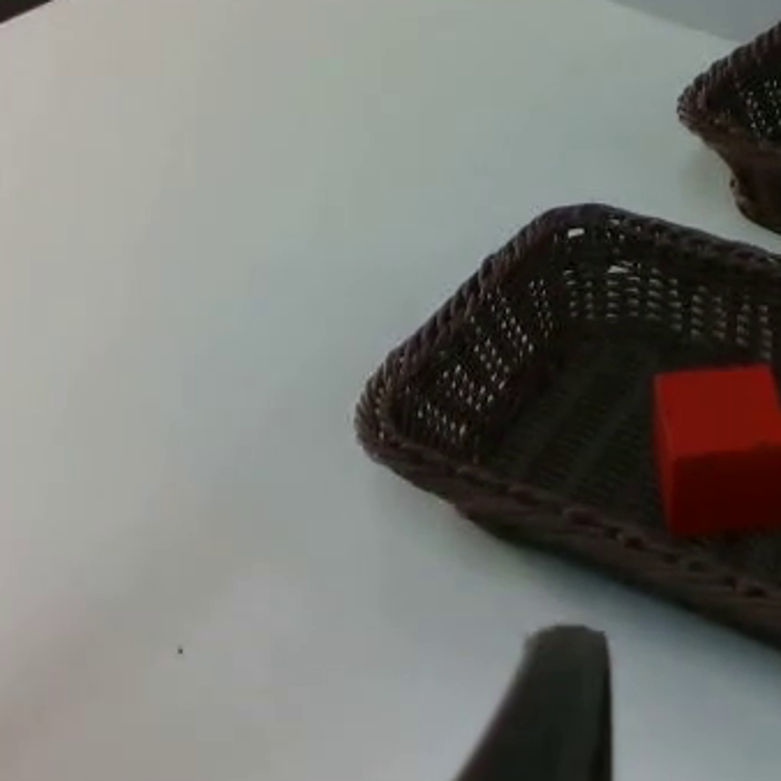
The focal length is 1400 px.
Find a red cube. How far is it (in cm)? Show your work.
Pixel: (724, 437)
Edges: (718, 370), (731, 532)
Apparent size = sqrt((731 - 718)**2 + (532 - 370)**2) = 163 px
Actual size ~ 6.6 cm
Depth = focal length * actual size / apparent size = 1400 * 6.6 / 163 = 56.7 cm
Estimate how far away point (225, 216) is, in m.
0.797
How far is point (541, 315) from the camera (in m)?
0.666
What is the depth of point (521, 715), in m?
0.095
